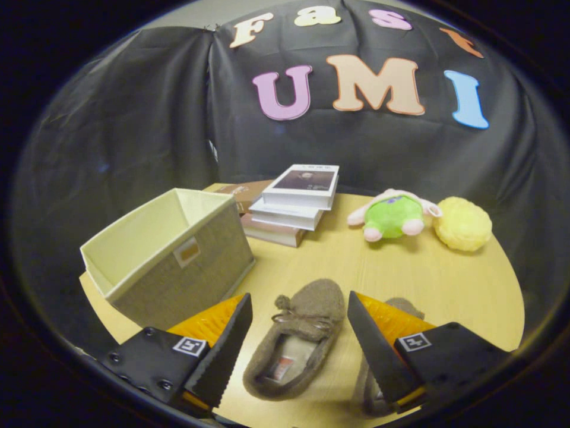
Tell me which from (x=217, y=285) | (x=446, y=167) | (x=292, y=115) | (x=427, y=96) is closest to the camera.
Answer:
(x=217, y=285)

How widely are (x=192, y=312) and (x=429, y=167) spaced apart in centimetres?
88.3

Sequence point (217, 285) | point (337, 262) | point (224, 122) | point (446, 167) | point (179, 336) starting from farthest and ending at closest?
point (224, 122) > point (446, 167) > point (337, 262) > point (217, 285) > point (179, 336)

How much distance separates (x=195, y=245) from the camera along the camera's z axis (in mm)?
237

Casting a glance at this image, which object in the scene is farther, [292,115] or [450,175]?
[292,115]

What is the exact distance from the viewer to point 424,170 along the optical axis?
2.009 ft

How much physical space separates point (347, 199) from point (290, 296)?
0.43 m

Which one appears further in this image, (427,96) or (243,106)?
(243,106)

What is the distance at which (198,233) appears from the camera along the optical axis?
242mm

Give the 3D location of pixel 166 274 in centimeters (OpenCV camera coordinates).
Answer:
(-14.7, 8.1, 19.5)

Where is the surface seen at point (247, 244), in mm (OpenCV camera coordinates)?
(-74, 66, 371)

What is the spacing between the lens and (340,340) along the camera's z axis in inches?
8.79

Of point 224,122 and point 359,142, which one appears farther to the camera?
point 224,122

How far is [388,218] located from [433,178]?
472 mm

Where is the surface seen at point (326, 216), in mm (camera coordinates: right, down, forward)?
(116, 8, 535)

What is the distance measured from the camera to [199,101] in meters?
0.83

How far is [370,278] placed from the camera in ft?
1.06

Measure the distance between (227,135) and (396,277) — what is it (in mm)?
1082

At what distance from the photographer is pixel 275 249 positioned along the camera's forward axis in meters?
0.44

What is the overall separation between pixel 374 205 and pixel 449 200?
0.25 m

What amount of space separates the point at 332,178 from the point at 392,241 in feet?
0.84

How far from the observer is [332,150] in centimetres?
78.0

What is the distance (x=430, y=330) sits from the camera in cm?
5.8
